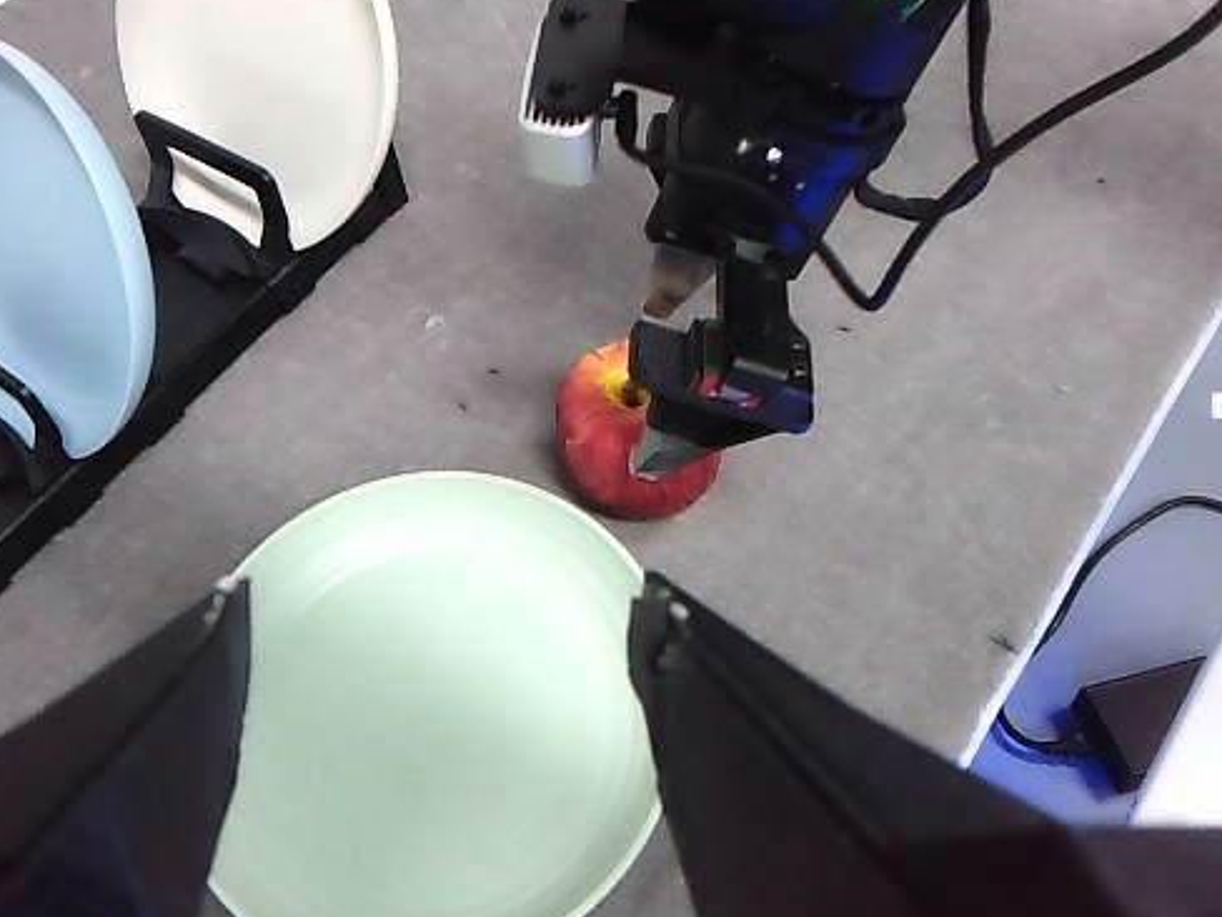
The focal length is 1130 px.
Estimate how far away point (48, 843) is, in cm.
8.1
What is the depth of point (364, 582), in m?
0.497
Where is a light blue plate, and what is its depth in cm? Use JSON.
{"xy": [11, 214], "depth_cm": 54.3}
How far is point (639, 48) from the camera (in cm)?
32.3
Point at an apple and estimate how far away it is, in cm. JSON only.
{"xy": [602, 409], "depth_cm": 46.2}
